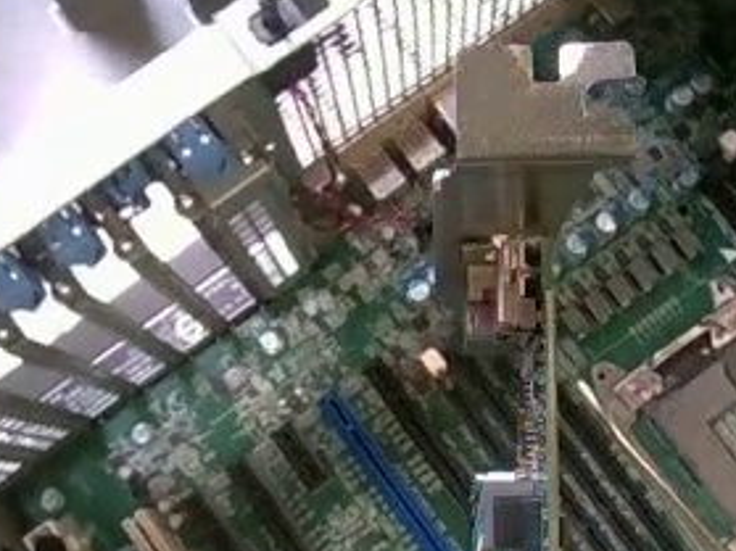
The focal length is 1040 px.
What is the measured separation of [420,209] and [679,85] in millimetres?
111

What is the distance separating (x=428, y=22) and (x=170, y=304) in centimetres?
11.9

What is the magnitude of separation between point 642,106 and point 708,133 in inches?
1.06

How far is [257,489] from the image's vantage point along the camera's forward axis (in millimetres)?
371

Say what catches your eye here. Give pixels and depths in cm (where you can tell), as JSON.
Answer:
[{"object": "bracket", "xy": [510, 125]}, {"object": "gpu", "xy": [497, 544], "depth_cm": 13.5}]

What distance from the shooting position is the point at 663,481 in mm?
358

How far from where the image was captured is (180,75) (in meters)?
0.26

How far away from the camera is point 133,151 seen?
252 millimetres

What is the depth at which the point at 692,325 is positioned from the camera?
38.0 cm

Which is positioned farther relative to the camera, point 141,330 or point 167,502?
point 167,502

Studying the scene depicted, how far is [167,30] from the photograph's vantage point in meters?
0.45

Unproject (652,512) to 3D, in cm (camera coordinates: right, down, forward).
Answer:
(10.3, 8.5, 36.2)

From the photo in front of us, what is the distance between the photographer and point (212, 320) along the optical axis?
1.236 feet

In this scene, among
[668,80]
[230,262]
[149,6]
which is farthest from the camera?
[149,6]

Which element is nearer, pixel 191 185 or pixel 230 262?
pixel 191 185

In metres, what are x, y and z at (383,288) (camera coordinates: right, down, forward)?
(0.006, 0.006, 0.395)

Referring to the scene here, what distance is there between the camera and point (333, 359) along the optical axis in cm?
39.0

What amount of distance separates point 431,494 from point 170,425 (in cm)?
10.1
